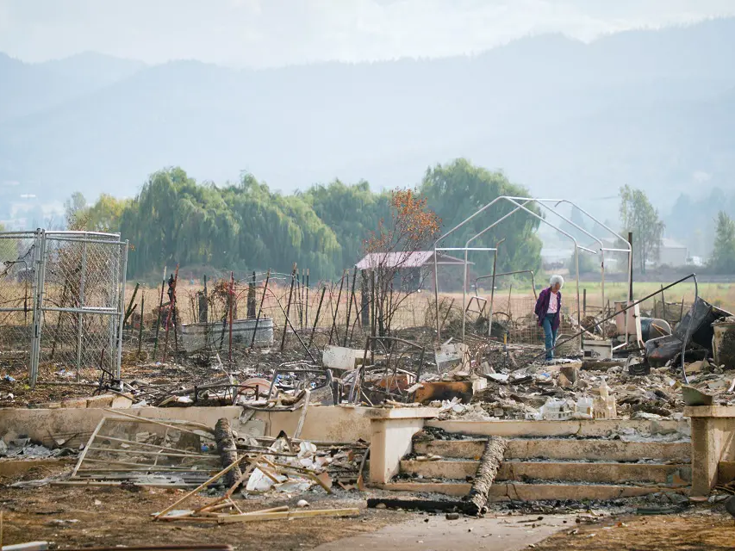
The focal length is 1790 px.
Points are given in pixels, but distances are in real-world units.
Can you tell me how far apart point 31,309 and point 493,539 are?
577 inches

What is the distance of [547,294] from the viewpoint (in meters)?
30.5

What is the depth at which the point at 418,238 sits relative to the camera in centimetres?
6090

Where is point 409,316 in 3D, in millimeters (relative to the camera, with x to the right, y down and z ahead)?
(1458, 1413, 61987)

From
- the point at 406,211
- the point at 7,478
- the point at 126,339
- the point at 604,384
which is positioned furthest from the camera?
the point at 406,211

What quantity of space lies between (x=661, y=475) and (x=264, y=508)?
347 centimetres

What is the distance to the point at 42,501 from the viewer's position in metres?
14.8

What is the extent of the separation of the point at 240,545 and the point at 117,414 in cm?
680

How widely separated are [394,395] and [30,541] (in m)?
11.4

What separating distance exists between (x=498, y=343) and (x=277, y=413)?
50.5ft

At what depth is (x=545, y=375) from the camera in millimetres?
26841

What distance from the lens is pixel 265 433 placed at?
1911cm

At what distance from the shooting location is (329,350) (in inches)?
973

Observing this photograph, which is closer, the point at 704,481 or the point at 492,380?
the point at 704,481

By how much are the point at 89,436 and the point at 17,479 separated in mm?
2240

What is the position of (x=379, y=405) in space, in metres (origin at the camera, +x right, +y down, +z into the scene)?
(0.14, 1.52, 21.02)

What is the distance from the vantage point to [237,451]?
56.0ft

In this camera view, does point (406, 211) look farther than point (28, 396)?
Yes

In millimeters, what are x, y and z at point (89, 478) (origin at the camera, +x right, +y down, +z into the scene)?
(-2566, 1871, 16521)

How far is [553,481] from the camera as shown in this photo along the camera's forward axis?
15916 millimetres

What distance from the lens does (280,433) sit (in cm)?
1855

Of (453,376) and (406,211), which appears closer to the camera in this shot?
(453,376)

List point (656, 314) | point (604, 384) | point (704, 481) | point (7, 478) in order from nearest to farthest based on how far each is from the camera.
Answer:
point (704, 481), point (7, 478), point (604, 384), point (656, 314)
